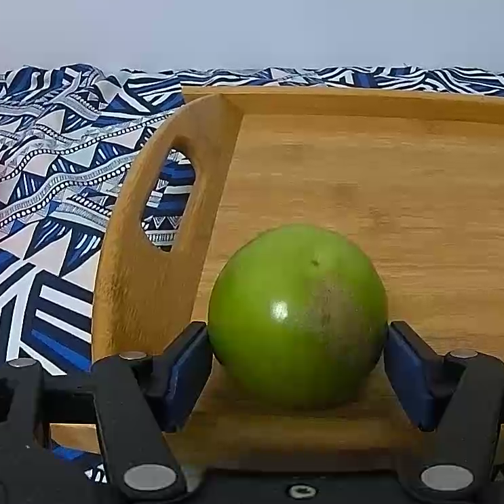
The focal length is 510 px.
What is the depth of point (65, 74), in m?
0.470
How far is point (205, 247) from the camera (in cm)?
22.8
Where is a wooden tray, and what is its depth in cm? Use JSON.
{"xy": [439, 188], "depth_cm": 27.0}
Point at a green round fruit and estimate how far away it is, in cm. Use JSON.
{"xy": [296, 310], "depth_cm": 12.8}
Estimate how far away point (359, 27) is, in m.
0.499
